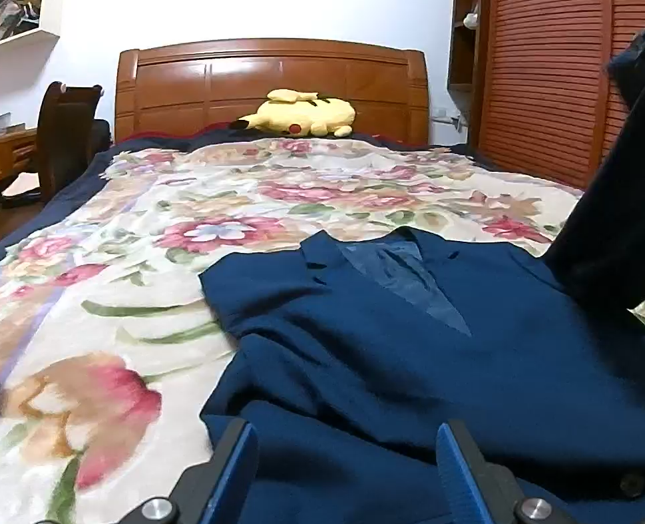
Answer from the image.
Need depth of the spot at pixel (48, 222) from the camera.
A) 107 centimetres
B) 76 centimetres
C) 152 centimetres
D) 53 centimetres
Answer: B) 76 centimetres
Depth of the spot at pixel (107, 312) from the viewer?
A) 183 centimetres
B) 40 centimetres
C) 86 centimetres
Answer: B) 40 centimetres
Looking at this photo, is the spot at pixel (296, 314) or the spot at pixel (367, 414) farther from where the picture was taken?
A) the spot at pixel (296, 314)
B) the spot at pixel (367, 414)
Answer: A) the spot at pixel (296, 314)
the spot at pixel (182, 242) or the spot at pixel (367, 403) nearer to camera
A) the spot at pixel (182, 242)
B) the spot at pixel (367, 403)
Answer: B) the spot at pixel (367, 403)
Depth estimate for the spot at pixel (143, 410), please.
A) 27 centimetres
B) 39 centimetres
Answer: A) 27 centimetres
